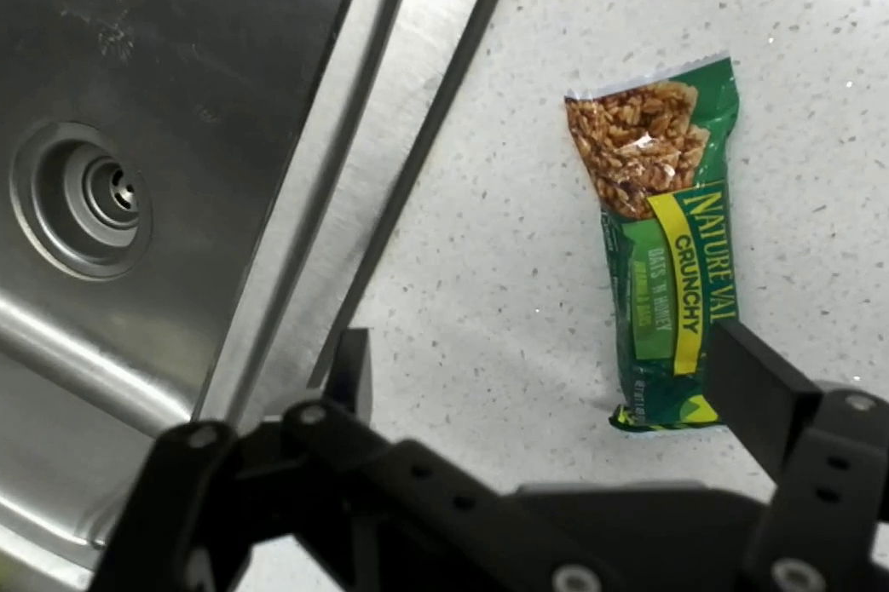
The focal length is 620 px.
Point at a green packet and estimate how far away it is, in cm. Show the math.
Location: (651, 129)
Edge pixels: (648, 79), (698, 426)
Size in the image = √((698 - 648)² + (426 - 79)²) = 351 px
Actual size ≈ 12.6 cm
Depth = focal length × actual size / size in the image = 620 × 12.6 / 351 = 22.3 cm
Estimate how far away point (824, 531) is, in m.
0.076
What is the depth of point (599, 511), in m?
0.090
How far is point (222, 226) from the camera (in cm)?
42.1
